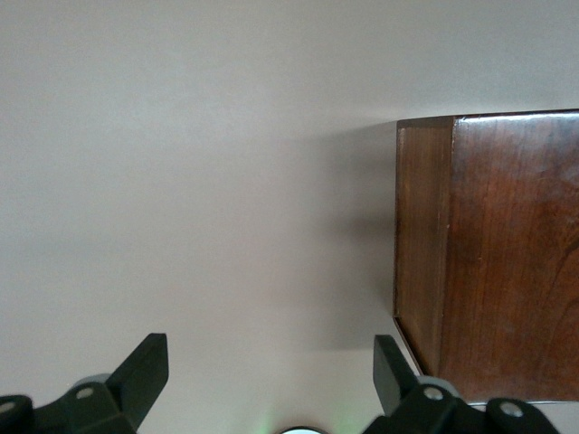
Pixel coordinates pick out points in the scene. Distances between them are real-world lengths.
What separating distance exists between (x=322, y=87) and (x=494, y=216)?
0.312 metres

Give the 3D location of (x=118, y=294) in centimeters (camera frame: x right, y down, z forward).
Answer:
(-31.5, 13.3, 63.3)

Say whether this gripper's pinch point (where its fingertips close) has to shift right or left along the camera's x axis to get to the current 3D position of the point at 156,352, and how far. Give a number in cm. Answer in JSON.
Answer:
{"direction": "left", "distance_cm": 4.3}

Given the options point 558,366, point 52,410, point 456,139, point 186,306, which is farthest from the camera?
point 186,306

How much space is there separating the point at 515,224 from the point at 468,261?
0.202 ft

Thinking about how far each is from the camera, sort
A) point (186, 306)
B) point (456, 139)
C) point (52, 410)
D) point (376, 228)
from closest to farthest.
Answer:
point (52, 410)
point (456, 139)
point (376, 228)
point (186, 306)

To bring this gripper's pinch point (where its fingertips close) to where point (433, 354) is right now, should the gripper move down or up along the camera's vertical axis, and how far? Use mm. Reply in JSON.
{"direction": "down", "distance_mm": 103}

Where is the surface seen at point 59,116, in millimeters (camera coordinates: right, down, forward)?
(-374, -168, 557)

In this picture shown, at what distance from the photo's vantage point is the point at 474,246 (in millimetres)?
377

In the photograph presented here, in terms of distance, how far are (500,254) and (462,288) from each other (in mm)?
55

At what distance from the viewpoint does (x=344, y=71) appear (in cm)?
53.2

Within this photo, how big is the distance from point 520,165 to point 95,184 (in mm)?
608

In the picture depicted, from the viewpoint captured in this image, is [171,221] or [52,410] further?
[171,221]

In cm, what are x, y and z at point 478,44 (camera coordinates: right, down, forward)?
(27.7, -26.3, 51.8)

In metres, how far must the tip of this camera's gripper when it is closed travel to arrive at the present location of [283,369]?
0.547

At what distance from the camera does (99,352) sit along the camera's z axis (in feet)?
2.180

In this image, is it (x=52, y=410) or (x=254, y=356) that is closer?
(x=52, y=410)

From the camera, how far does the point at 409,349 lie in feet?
1.749

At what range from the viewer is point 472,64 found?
0.525 metres

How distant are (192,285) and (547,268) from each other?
1.720 ft

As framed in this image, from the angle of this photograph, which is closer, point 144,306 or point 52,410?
point 52,410

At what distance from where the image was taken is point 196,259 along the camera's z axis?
2.014ft

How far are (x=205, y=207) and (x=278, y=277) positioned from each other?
174 millimetres

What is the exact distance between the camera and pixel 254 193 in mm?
582

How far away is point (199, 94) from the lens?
1.789ft

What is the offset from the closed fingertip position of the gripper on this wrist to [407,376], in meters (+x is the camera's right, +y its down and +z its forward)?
(0.049, -0.011, -0.049)

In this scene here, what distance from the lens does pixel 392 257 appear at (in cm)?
60.4
